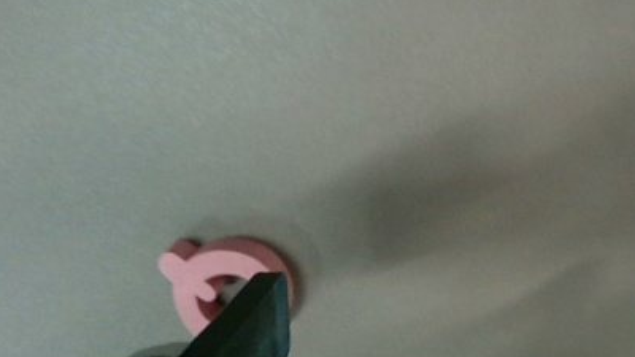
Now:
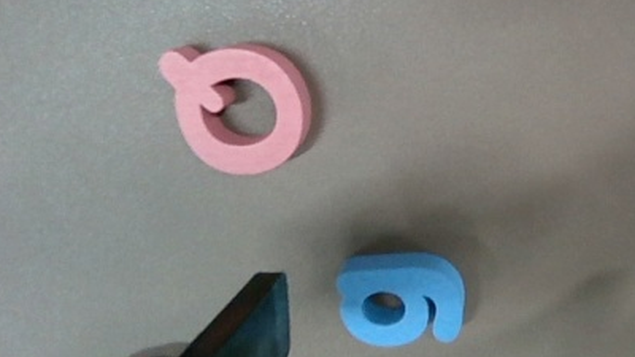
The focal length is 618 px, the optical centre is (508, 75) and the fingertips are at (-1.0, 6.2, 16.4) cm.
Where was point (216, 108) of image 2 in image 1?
[210, 298]
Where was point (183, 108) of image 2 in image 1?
[180, 300]
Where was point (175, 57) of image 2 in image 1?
[172, 258]
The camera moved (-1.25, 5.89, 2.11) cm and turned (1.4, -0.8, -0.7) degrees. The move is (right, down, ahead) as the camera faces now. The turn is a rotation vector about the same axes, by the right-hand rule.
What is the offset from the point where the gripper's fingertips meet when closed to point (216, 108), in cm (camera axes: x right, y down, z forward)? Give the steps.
Match in image 1: (210, 298)
Lens distortion: small
Without the rotation = (210, 298) rotated by (-1.4, 0.8, 0.7) degrees = (215, 310)
Parallax in y = 310 - 108 = 202 px
Pixels from centre = 310 - 75 = 235 px
Depth = (focal length * move down - pixels from centre * move ahead) / parallax = (618 * 5.89 - 235 * 2.11) / 202 = (3640.02 - 495.85) / 202 = 3144.17 / 202 = 15.6 cm
Right of the camera = (x - centre x) * depth / focal length = (216 - 508) * 15.6 / 618 = -7.4 cm
Down from the camera = (y - centre y) * depth / focal length = (108 - 75) * 15.6 / 618 = 0.8 cm
Offset = (right, down, depth) - fingertips = (-7.4, 0.8, 15.6) - (-1.0, 6.2, 16.4) = (-6.4, -5.4, -0.8) cm
Between the fingers? no
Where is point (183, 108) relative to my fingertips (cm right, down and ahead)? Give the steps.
Match in image 1: (180, 300)
Lens distortion: small
Without the rotation = (180, 300) rotated by (-1.4, 0.8, 0.7) degrees = (185, 312)
Parallax in y = 312 - 108 = 204 px
Pixels from centre = 312 - 75 = 237 px
Depth = (focal length * move down - pixels from centre * move ahead) / parallax = (618 * 5.89 - 237 * 2.11) / 204 = (3640.02 - 500.07) / 204 = 3139.95 / 204 = 15.4 cm
Right of the camera = (x - centre x) * depth / focal length = (183 - 508) * 15.4 / 618 = -8.1 cm
Down from the camera = (y - centre y) * depth / focal length = (108 - 75) * 15.4 / 618 = 0.8 cm
Offset = (right, down, depth) - fingertips = (-8.1, 0.8, 15.4) - (-1.0, 6.2, 16.4) = (-7.1, -5.4, -1.0) cm
Between the fingers? no
